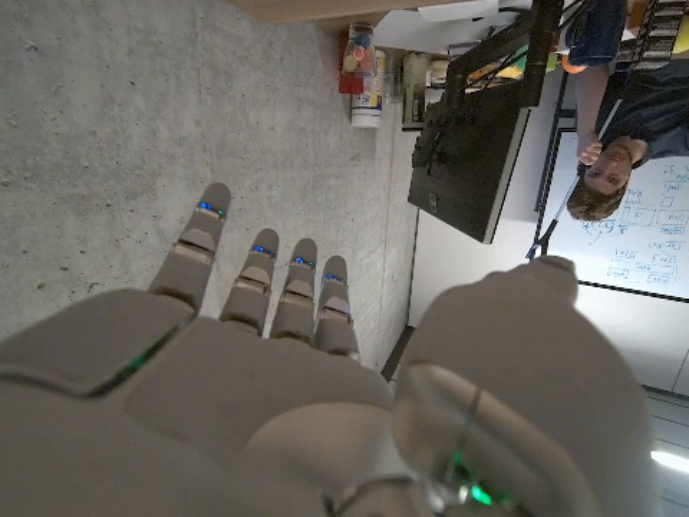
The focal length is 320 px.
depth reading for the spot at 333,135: 1031 mm
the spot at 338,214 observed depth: 1140 mm
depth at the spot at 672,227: 1582 mm
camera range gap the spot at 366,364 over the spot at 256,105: 1068 mm
